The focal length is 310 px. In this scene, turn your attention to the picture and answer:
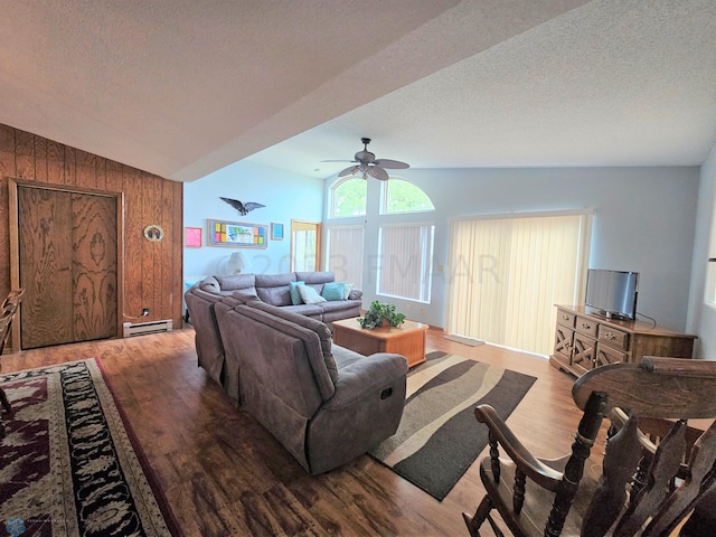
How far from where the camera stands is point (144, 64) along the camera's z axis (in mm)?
1720

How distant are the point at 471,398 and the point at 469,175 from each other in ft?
11.3

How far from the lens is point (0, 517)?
4.72 feet

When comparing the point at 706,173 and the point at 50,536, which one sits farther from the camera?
the point at 706,173

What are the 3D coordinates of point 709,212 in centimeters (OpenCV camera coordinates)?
(293, -47, 262)

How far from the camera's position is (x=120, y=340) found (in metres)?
4.14

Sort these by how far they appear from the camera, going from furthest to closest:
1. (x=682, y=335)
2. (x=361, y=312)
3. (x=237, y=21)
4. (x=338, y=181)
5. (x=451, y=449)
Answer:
(x=338, y=181)
(x=361, y=312)
(x=682, y=335)
(x=451, y=449)
(x=237, y=21)

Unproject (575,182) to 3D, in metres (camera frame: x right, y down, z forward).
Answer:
(2.69, -1.06, 3.89)

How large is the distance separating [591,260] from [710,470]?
3771 millimetres

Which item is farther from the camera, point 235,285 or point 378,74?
point 235,285

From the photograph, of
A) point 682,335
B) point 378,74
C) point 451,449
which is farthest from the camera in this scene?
point 682,335

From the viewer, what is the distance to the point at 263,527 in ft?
4.76

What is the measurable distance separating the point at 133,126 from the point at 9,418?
7.76 ft

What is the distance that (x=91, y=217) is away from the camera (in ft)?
13.2

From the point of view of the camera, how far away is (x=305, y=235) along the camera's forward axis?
718 centimetres

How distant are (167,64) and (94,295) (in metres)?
3.70

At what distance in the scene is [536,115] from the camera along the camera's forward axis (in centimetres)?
242

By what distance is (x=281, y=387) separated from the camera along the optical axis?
6.06 feet

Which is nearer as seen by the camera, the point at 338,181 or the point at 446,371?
the point at 446,371

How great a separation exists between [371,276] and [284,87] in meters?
4.86

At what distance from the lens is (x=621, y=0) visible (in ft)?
4.10

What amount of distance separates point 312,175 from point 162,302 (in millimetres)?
3892

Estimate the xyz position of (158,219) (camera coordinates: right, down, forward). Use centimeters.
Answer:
(-285, -69, 448)
